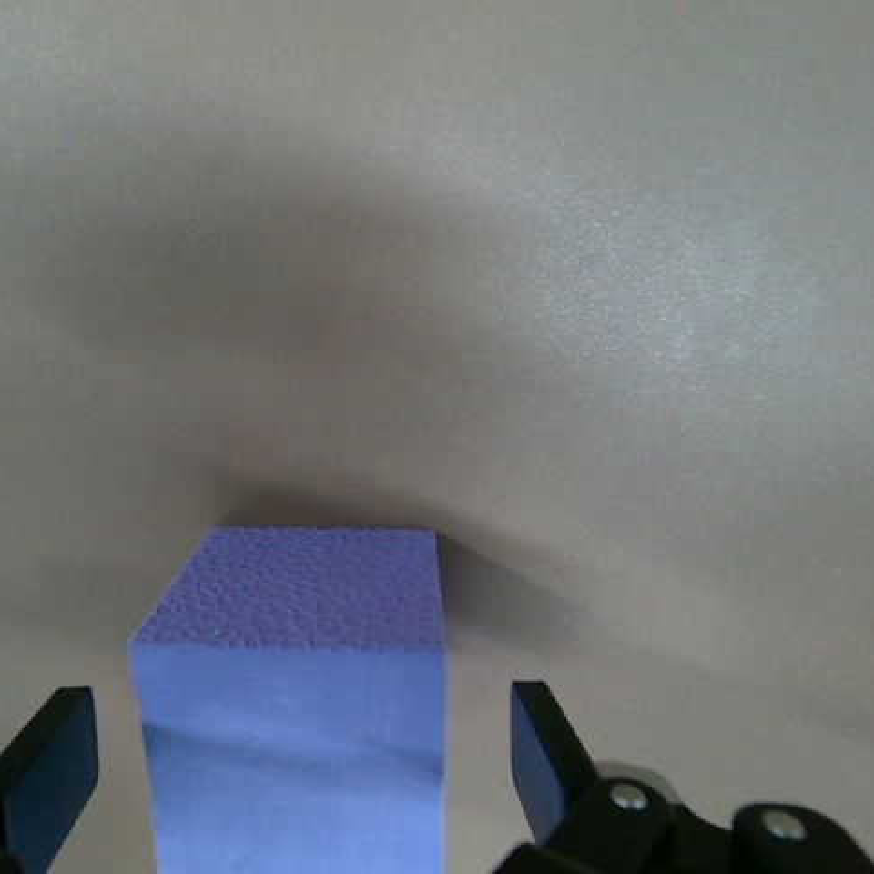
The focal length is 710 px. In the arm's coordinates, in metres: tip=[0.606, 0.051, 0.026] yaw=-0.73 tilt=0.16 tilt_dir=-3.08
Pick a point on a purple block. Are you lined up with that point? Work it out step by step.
Purple block: at (294, 700)
Going straight down, the gripper lands at: (303, 696)
Offset right in the image ~ 0.004 m
Offset up in the image ~ 0.017 m
Image right, in the arm's axes = (cos(yaw), sin(yaw)) = (cos(-0.73), sin(-0.73)) = (0.745, -0.667)
Image up, in the arm's axes = (-sin(yaw), cos(yaw)) = (0.667, 0.745)
Move = offset right * image right + offset up * image up = 0.004 * (0.745, -0.667) + 0.017 * (0.667, 0.745) = (0.014, 0.010) m
Target = tip + move = (0.606, 0.051) + (0.014, 0.010) = (0.620, 0.061) m
Length of the move = sqrt(0.014**2 + 0.010**2) = 0.017 m
Lined up (within 0.02 m)? 0.017 < 0.02, so yes
